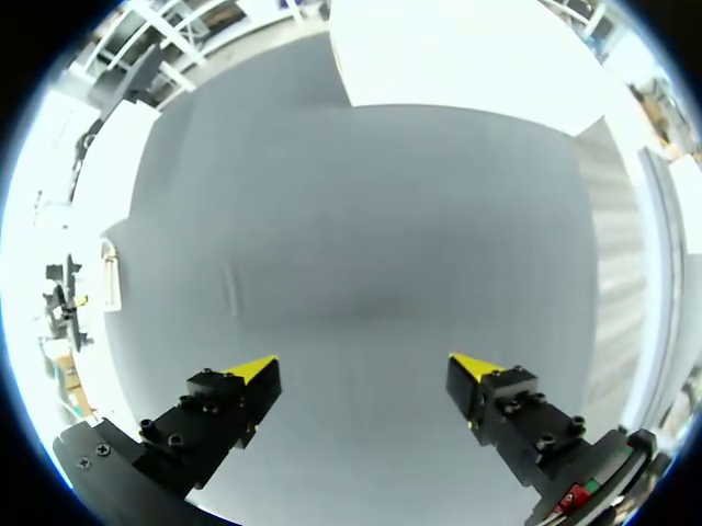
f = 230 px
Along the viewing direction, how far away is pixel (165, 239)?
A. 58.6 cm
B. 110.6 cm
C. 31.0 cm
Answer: C. 31.0 cm
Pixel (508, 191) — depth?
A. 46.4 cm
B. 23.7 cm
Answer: B. 23.7 cm
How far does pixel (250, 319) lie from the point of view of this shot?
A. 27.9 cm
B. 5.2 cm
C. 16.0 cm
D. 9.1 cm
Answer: A. 27.9 cm
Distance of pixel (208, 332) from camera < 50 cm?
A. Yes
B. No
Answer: A. Yes
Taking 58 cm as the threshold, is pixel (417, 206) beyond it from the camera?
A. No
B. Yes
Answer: A. No
